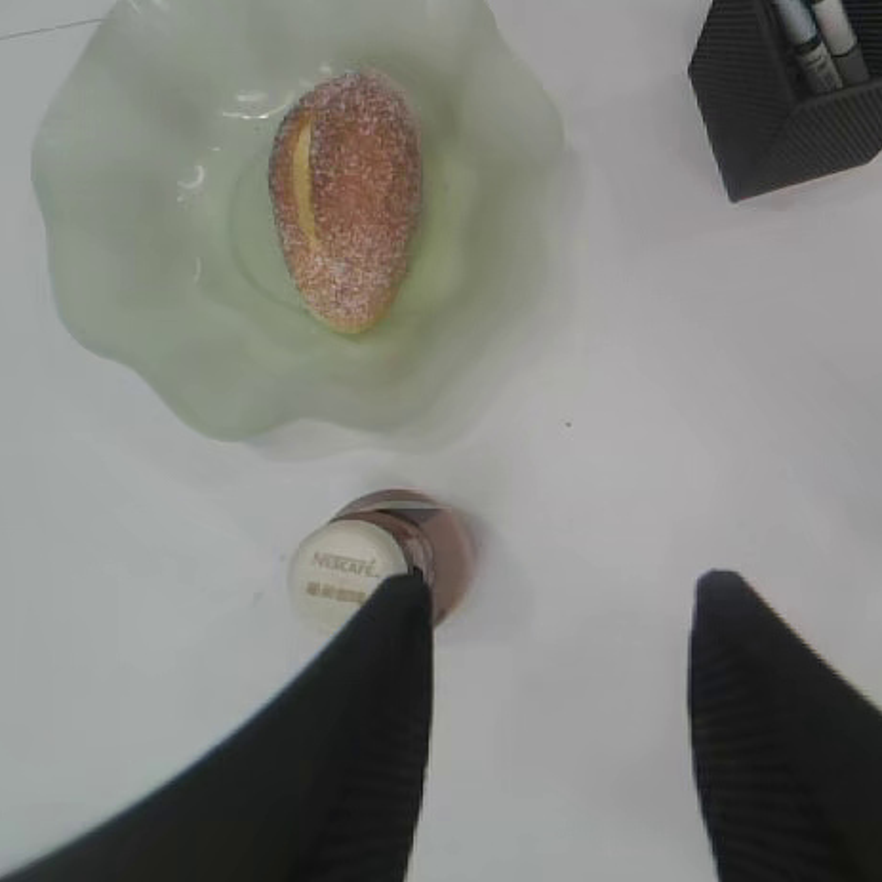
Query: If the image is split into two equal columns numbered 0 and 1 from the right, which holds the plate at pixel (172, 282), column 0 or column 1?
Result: Column 1.
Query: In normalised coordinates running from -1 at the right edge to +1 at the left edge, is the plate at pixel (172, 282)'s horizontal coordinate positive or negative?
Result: Positive.
